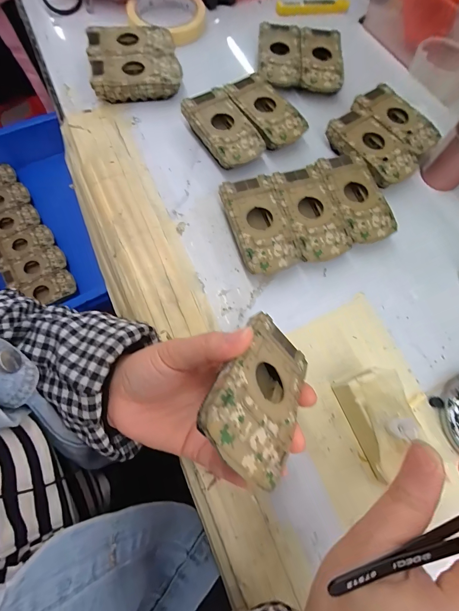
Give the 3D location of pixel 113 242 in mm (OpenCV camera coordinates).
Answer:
(-107, -59, 276)

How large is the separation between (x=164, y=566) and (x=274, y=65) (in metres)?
0.576

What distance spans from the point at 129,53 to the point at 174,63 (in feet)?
0.167

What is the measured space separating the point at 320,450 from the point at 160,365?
143mm

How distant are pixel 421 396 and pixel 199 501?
0.639 feet

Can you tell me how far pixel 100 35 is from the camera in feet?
1.113

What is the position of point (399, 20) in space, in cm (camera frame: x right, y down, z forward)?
(22.7, -38.1, 40.0)

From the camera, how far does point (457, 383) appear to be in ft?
0.830

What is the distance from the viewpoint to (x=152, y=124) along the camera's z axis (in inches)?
13.26

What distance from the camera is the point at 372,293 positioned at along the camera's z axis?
0.282m

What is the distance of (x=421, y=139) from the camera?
322 millimetres

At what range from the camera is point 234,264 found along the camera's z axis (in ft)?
0.925

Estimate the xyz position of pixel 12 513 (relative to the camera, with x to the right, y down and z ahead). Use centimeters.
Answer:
(-12.0, 11.5, 16.6)

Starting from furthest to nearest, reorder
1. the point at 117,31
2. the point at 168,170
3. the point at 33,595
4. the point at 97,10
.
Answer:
the point at 97,10, the point at 117,31, the point at 168,170, the point at 33,595

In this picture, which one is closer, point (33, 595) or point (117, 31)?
point (33, 595)

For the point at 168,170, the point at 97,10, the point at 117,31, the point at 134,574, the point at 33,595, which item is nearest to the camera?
the point at 33,595

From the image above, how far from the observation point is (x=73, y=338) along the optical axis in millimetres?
214

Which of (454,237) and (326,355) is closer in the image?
(326,355)

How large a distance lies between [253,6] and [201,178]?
0.311 metres

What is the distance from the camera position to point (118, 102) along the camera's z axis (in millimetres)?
342

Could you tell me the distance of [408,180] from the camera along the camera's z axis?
0.327m

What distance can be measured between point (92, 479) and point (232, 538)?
150mm

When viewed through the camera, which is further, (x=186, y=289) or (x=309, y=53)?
(x=309, y=53)
